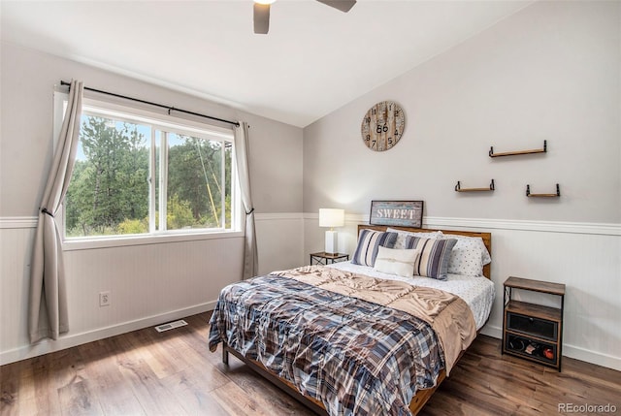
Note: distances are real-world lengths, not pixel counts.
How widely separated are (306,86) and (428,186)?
76.3 inches

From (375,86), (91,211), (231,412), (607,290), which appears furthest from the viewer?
(375,86)

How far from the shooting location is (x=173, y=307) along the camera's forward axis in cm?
332

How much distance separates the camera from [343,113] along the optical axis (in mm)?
4230

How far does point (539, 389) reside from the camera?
2.06 meters

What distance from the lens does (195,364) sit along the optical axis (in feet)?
7.84

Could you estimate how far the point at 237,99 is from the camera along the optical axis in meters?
3.67

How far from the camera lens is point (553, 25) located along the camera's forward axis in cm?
261

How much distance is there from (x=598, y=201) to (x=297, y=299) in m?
2.61

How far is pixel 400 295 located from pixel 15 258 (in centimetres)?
310

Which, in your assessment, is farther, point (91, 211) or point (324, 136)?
point (324, 136)

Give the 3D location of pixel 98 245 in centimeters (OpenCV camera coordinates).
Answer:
(-202, 36, 277)

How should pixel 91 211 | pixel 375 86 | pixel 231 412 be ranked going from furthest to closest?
1. pixel 375 86
2. pixel 91 211
3. pixel 231 412

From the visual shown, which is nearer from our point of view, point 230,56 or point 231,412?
point 231,412

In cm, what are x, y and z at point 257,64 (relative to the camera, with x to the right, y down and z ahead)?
(-56, -151, 306)

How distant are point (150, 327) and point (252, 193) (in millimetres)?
1997

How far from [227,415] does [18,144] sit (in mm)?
2664

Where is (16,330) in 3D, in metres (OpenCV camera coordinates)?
(-2.41, 1.00, 2.38)

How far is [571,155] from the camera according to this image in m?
2.53

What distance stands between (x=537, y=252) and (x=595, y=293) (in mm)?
492

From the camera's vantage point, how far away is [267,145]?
427 cm

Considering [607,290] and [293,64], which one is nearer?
[607,290]

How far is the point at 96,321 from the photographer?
278 centimetres
